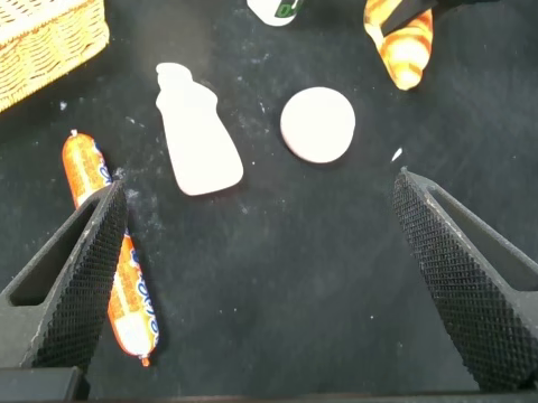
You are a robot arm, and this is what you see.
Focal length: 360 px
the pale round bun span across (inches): 2.6
